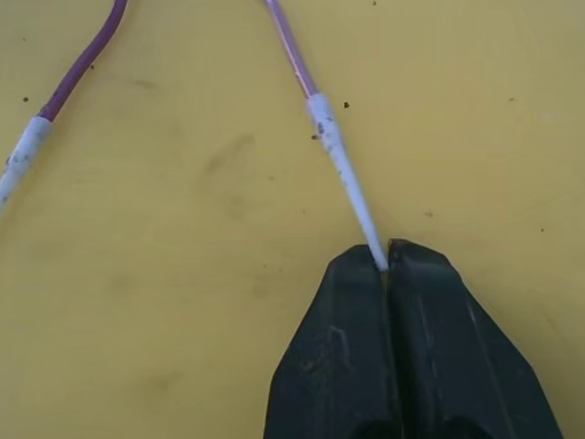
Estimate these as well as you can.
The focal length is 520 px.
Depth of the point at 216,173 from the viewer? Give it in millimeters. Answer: 119mm
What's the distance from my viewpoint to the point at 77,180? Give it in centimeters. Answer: 12.4cm
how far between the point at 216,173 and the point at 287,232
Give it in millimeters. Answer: 23mm
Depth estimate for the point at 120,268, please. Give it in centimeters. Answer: 11.3cm
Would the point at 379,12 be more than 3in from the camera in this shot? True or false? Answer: True
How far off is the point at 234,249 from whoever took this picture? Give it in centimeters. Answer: 11.0cm
